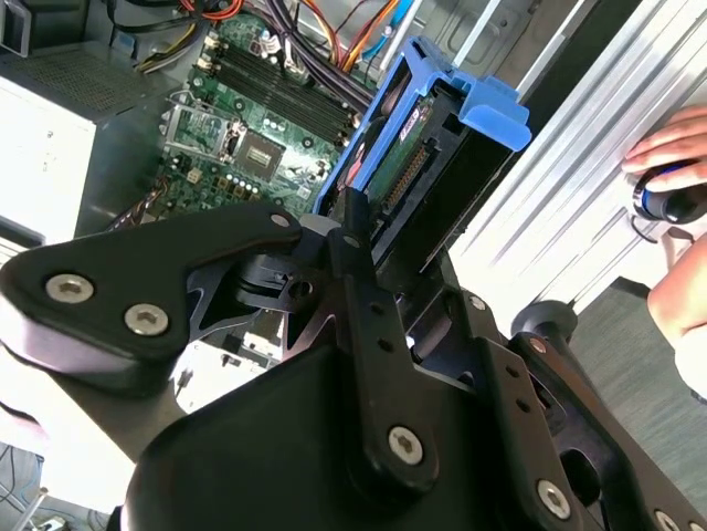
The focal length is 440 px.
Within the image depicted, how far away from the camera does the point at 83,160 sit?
0.316 m

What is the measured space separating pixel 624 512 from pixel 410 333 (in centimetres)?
6.9

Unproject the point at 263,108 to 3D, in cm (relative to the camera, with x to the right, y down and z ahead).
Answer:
(-8.6, -15.0, 42.5)

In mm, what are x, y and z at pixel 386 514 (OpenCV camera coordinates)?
(5, 35, 61)

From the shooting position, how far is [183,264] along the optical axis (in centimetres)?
8.2

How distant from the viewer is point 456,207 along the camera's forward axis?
130 millimetres

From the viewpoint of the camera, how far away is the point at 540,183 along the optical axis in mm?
462

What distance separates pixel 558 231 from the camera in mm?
490

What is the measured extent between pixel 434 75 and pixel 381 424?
106 millimetres

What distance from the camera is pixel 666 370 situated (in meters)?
1.703

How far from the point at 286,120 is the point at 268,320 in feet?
0.671

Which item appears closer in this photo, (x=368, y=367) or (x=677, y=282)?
(x=368, y=367)

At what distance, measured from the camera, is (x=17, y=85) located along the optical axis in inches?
11.42

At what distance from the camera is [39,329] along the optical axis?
0.200ft

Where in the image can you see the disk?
(425, 155)

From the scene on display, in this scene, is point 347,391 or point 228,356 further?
point 228,356

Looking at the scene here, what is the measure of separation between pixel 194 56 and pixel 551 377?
428 millimetres

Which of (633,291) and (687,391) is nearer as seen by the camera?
(633,291)
